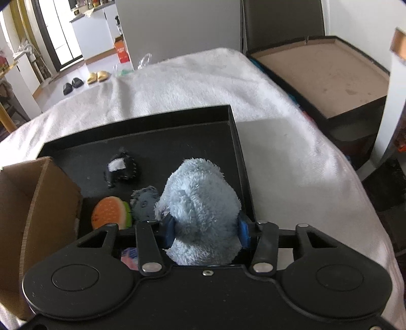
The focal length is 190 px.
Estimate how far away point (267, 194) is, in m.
0.226
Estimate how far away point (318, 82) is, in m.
0.385
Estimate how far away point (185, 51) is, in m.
1.287
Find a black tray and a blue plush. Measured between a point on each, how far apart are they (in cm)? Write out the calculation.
Black tray: at (234, 133), depth ~ 26.9 cm
Blue plush: at (201, 203), depth ~ 11.5 cm
Gap across the image ~ 8.3 cm
Depth gap = 26.9 - 11.5 = 15.4 cm
Straight-line distance = sqrt(gap across the image**2 + depth gap**2) = sqrt(8.3**2 + 15.4**2) = 17.5 cm
